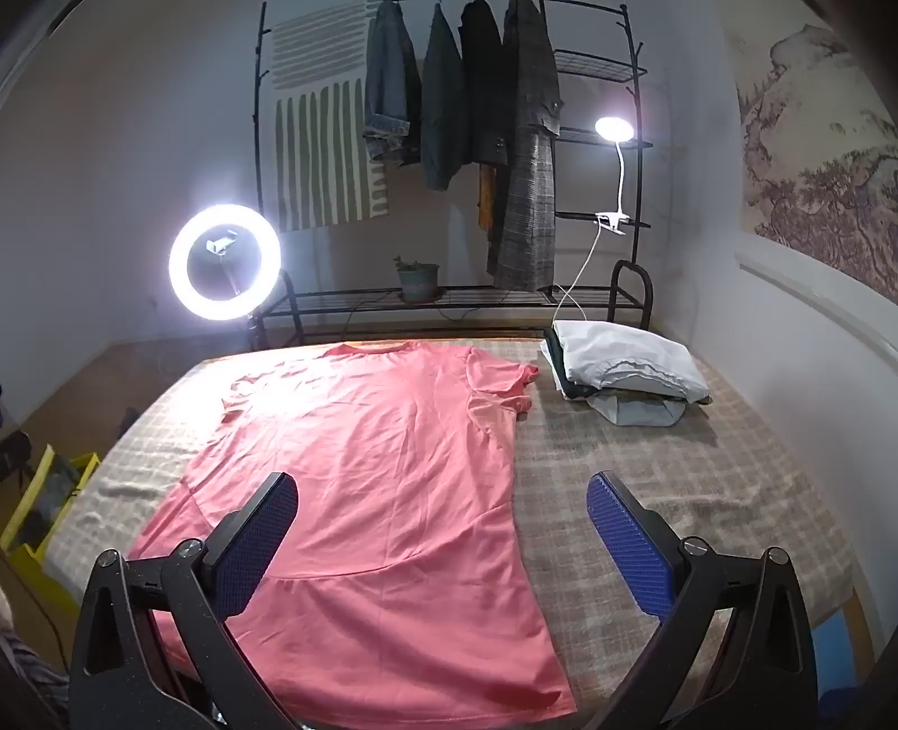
Query: Teleop here, how wide is the potted plant at (416, 277) so I can set the jaws? Answer in mm. Return JSON.
Result: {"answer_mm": 132}
Query: From the potted plant at (416, 277), how far is the pink garment at (394, 607)? Answer in mm. Return JSON.
Result: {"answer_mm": 1065}
Query: Work out which of the pink garment at (394, 607) and the potted plant at (416, 277) is closer to the camera. Return JSON.
Result: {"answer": "pink garment"}
